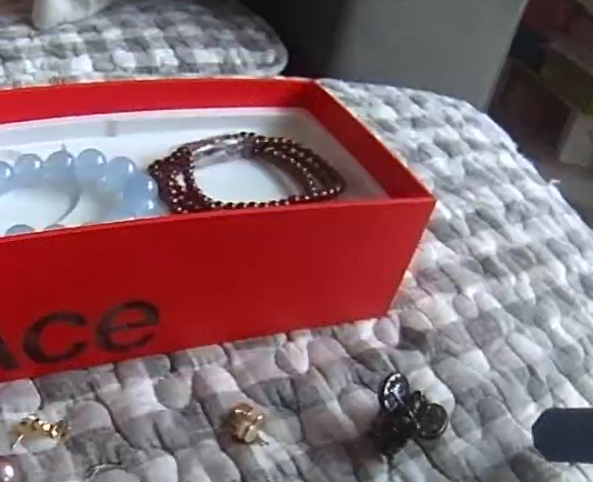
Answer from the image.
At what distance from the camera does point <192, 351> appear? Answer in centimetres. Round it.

23

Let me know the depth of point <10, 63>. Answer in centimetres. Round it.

42

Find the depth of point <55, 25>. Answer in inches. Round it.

19

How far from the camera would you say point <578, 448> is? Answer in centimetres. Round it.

21

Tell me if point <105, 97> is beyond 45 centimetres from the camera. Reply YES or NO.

NO

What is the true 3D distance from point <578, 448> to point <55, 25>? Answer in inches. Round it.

18

